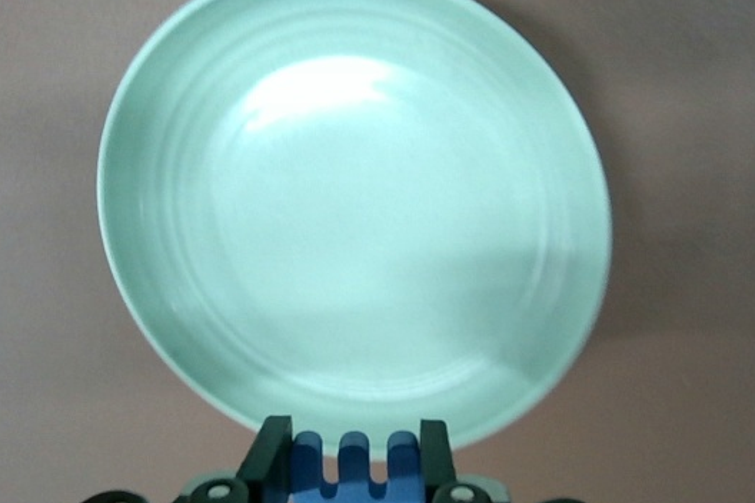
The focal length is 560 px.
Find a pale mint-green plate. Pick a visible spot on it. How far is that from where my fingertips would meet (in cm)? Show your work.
Where the fingertips would meet: at (354, 465), depth ≈ 16.4 cm
Pale mint-green plate: at (353, 207), depth ≈ 22.8 cm
Forward = object depth - fingertip depth = 22.8 - 16.4 = 6.4 cm
Right of the fingertips ≈ -0.4 cm
Down from the fingertips ≈ -8.2 cm
Straight-line distance = √(forward² + right² + down²) = √(6.4² + (-0.4)² + (-8.2)²) = 10.4 cm
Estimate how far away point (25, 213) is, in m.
0.265
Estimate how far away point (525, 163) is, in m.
0.203
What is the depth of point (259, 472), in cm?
12.8
